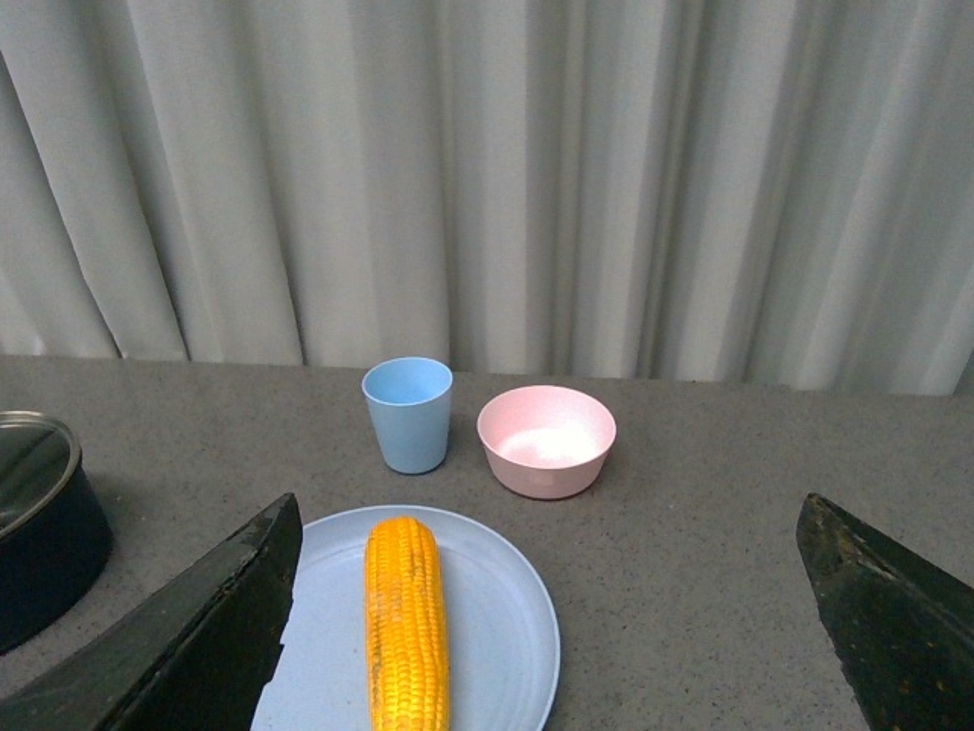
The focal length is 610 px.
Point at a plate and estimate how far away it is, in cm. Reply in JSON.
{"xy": [506, 646], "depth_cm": 37.7}
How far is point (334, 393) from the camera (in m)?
0.650
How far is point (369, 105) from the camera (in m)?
0.548
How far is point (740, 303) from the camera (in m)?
0.637
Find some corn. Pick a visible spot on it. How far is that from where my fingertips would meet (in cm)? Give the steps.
Where the fingertips would meet: at (535, 509), depth ~ 10.0 cm
Corn: at (404, 579), depth ~ 36.7 cm
Forward = object depth - fingertip depth = 36.7 - 10.0 = 26.7 cm
Right of the fingertips ~ -5.9 cm
Down from the fingertips ~ 10.3 cm
Straight-line distance = sqrt(forward**2 + right**2 + down**2) = sqrt(26.7**2 + (-5.9)**2 + 10.3**2) = 29.2 cm
